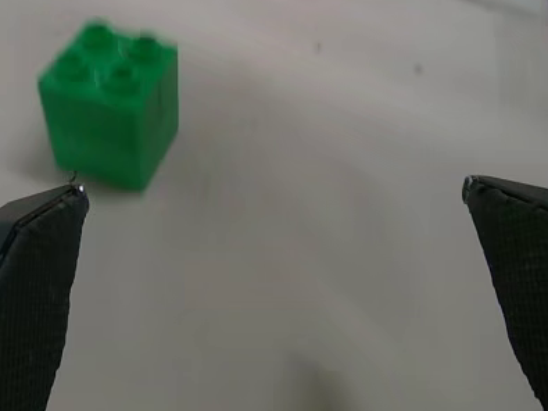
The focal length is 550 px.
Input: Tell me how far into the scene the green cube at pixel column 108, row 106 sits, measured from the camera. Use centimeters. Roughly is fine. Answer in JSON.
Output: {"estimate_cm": 15}
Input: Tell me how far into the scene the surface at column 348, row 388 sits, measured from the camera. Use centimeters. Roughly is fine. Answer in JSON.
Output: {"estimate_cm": 15}
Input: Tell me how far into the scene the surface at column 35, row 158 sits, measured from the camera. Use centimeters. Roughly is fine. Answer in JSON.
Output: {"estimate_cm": 19}
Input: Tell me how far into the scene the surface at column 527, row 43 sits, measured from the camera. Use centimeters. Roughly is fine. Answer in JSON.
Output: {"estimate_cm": 27}
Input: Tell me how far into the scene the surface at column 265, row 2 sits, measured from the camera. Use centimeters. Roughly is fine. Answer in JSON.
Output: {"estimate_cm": 27}
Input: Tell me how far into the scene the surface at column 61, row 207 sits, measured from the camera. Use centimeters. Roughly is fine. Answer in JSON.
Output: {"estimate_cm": 9}
